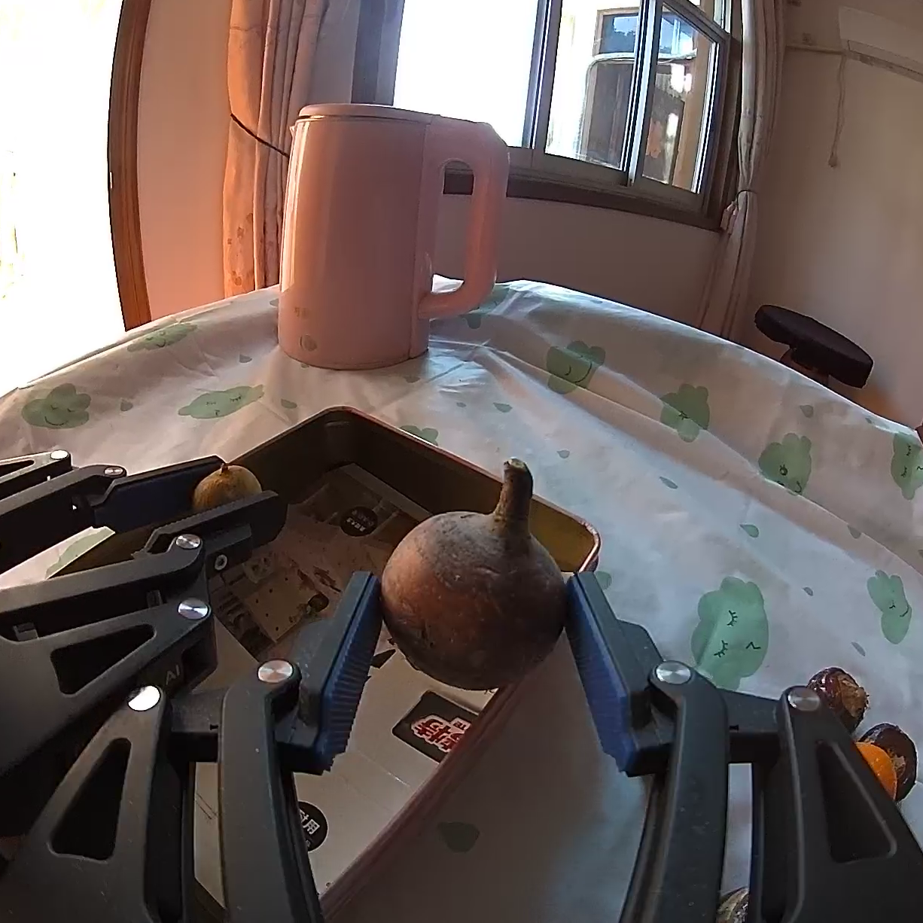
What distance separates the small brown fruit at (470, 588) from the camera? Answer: 99 mm
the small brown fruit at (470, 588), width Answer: 43 mm
